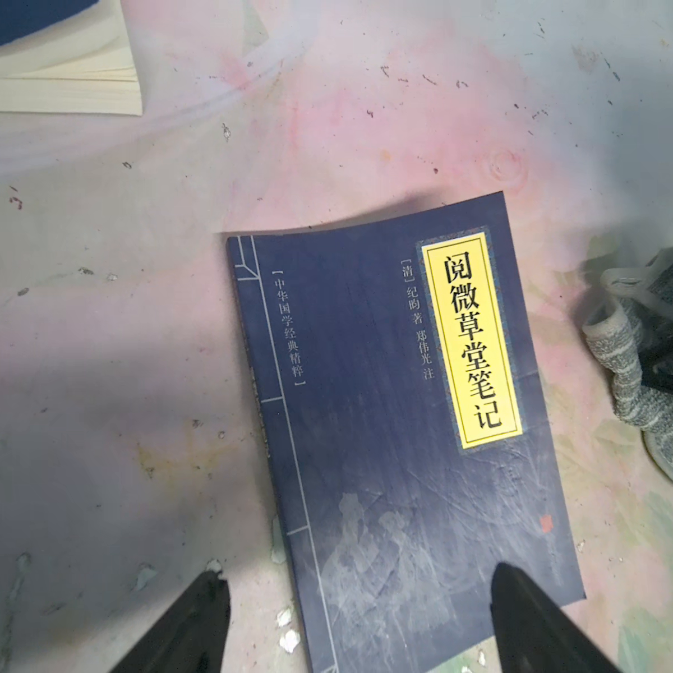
The straight-line distance between the gripper tips and the book is 7.7 cm.
